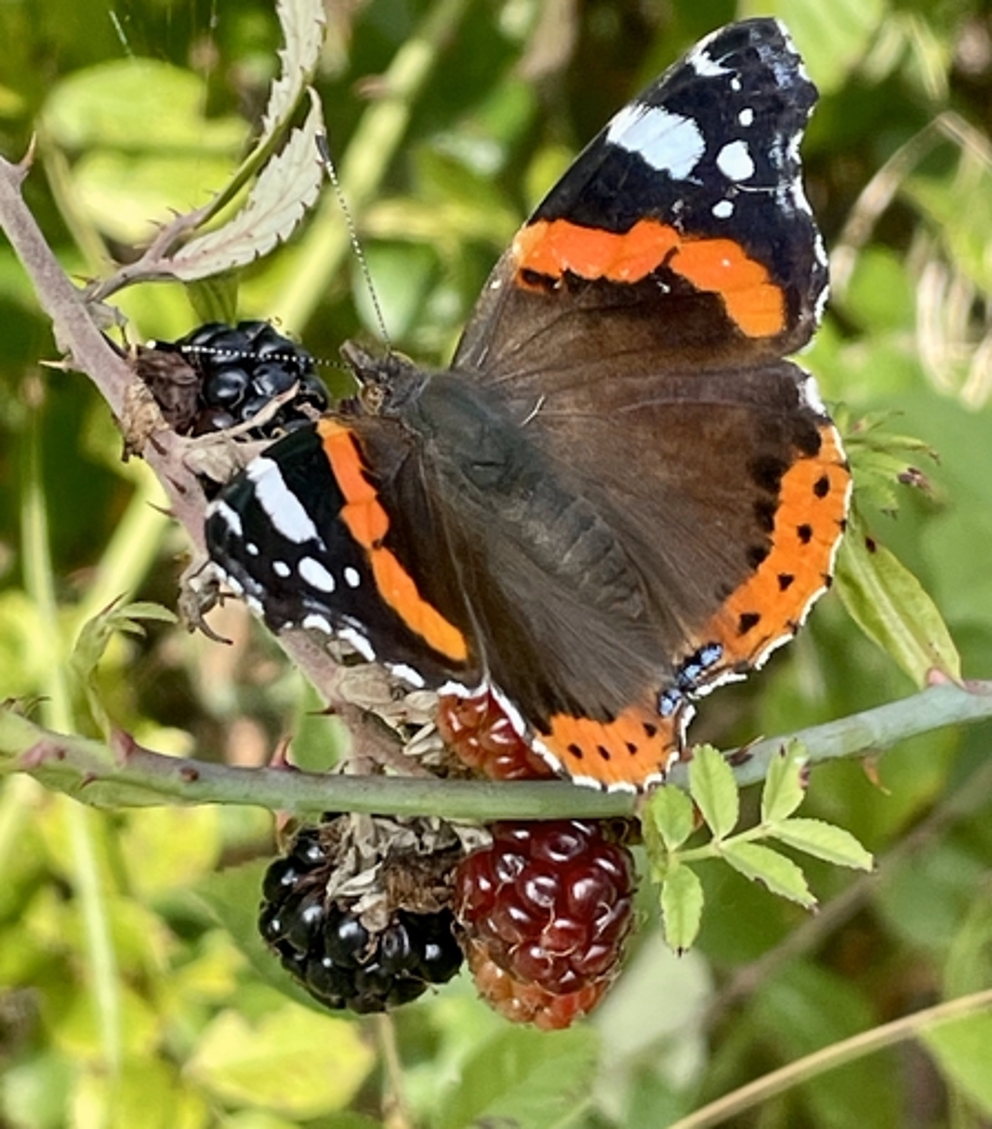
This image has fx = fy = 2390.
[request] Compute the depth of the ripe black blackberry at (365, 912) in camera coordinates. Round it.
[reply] 15 cm
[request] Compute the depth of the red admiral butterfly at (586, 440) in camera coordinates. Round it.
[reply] 18 cm
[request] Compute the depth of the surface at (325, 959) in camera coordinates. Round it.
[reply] 15 cm
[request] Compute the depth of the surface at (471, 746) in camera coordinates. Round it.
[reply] 14 cm
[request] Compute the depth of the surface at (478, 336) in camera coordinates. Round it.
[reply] 18 cm
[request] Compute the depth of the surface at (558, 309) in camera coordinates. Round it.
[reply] 18 cm
